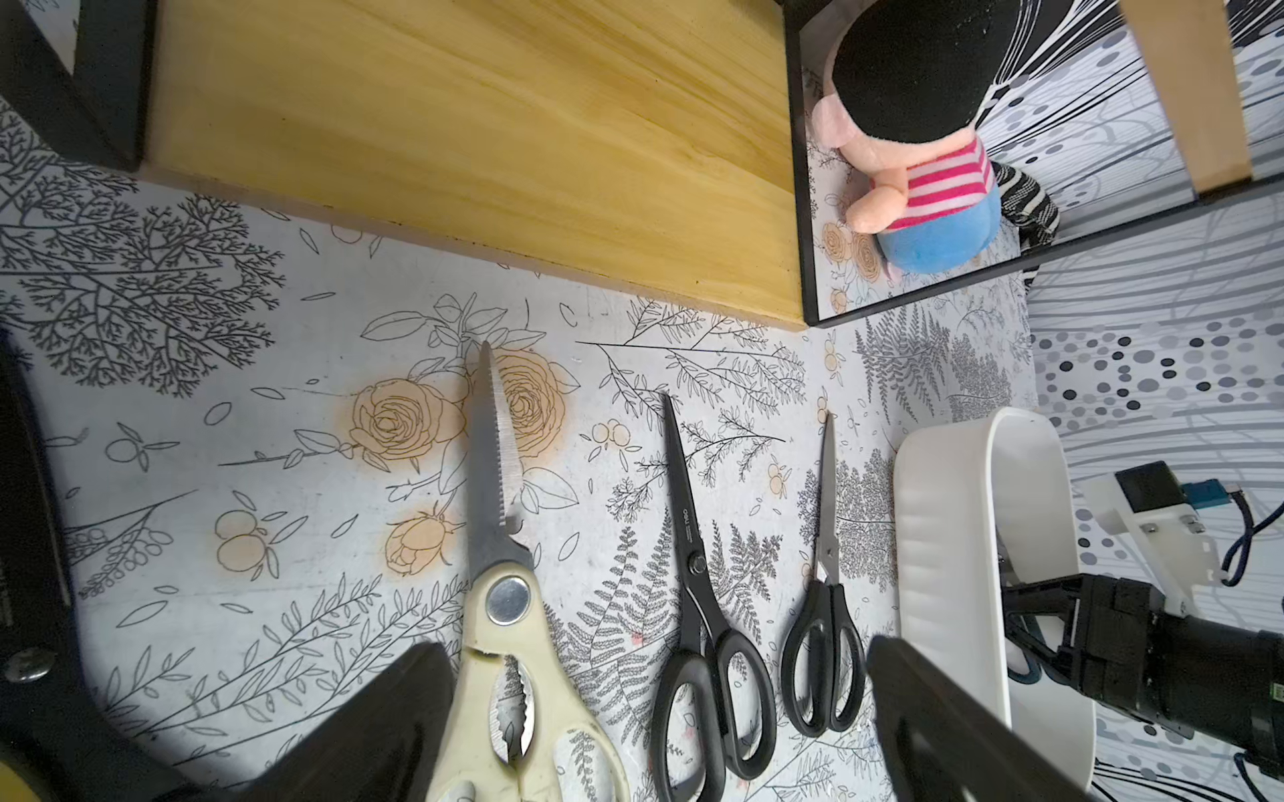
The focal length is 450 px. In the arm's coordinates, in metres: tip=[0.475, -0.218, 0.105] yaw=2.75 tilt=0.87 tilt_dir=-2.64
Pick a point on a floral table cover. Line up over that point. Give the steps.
Floral table cover: at (247, 352)
Spot straight below the gripper: (516, 590)
Error right in the image ≈ -0.079 m
Error up in the image ≈ 0.069 m
Image right, in the arm's axes = (cos(yaw), sin(yaw)) = (cos(2.75), sin(2.75)) = (-0.924, 0.382)
Image up, in the arm's axes = (-sin(yaw), cos(yaw)) = (-0.382, -0.924)
Move = error right · image right + error up · image up = -0.079 · (-0.924, 0.382) + 0.069 · (-0.382, -0.924) = (0.047, -0.094) m
Goal = tip + move = (0.475, -0.218) + (0.047, -0.094) = (0.522, -0.312) m
Length of the move = √(0.047² + (-0.094)²) = 0.105 m
Lined up before the move (within 0.02 m)? 0.105 ≥ 0.02, so no
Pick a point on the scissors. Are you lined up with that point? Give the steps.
Scissors: at (697, 670)
Spot straight below the gripper: (516, 590)
Error right in the image ≈ 0.086 m
Error up in the image ≈ -0.043 m
Image right, in the arm's axes = (cos(yaw), sin(yaw)) = (cos(2.75), sin(2.75)) = (-0.924, 0.382)
Image up, in the arm's axes = (-sin(yaw), cos(yaw)) = (-0.382, -0.924)
Move = error right · image right + error up · image up = 0.086 · (-0.924, 0.382) + (-0.043) · (-0.382, -0.924) = (-0.063, 0.073) m
Goal = tip + move = (0.475, -0.218) + (-0.063, 0.073) = (0.412, -0.145) m
Length of the move = √((-0.063)² + 0.073²) = 0.096 m
Lined up (within 0.02 m)? 0.096 ≥ 0.02, so no
